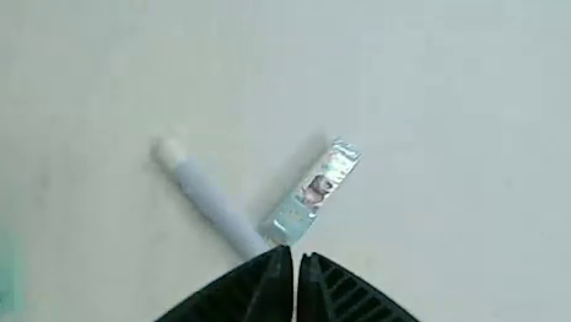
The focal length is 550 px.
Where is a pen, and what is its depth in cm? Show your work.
Pixel: (206, 202)
Endpoints: (195, 209), (219, 187)
Apparent span = √((219 - 195)² + (209 - 187)²) = 33 px
Actual span ≈ 1.5 cm
Distance from the camera = focal length · actual span / apparent span = 550 · 1.5 / 33 = 25.0 cm
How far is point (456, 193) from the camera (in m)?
0.314
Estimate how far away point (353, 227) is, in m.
0.284
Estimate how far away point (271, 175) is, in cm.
27.7
